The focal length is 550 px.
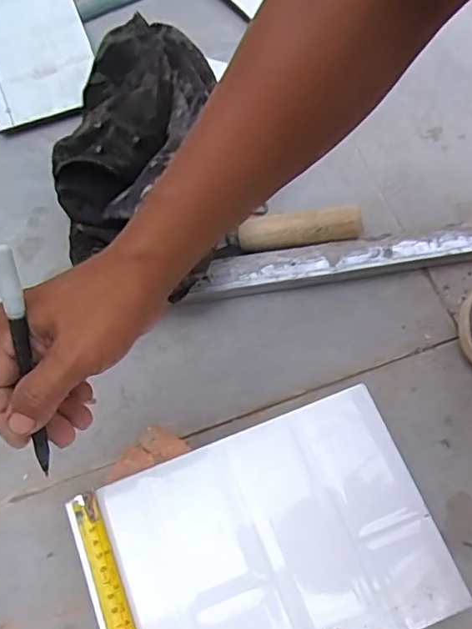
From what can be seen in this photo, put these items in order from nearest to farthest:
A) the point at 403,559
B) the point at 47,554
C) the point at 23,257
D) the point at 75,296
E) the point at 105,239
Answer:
1. the point at 75,296
2. the point at 403,559
3. the point at 47,554
4. the point at 105,239
5. the point at 23,257

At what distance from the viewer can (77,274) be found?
33.0cm

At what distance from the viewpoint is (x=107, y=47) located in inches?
22.22

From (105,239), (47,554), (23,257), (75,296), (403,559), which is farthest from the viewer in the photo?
(23,257)

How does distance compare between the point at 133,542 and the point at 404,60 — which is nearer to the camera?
the point at 404,60

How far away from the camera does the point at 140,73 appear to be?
539 mm

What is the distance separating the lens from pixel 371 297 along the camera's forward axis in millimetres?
543

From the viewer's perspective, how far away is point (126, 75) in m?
0.548

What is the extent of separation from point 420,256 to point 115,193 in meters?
0.296

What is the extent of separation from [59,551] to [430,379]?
1.174 ft

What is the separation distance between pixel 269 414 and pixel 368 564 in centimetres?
15.9

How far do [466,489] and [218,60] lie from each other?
1.779ft

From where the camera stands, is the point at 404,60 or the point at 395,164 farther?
the point at 395,164

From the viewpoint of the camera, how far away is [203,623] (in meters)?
0.368

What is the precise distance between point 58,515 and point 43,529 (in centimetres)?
1.7

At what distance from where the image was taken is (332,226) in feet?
1.794

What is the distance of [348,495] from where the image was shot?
0.405m

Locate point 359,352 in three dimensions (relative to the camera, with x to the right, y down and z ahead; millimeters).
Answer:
(118, 38, 519)

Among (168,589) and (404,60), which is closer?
(404,60)

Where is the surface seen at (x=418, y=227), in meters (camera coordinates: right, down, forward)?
(0.183, -0.084, 0.561)

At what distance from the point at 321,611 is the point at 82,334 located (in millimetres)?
251

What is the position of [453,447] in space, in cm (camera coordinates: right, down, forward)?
(19.2, 11.8, 47.0)

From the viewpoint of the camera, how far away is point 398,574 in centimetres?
37.4
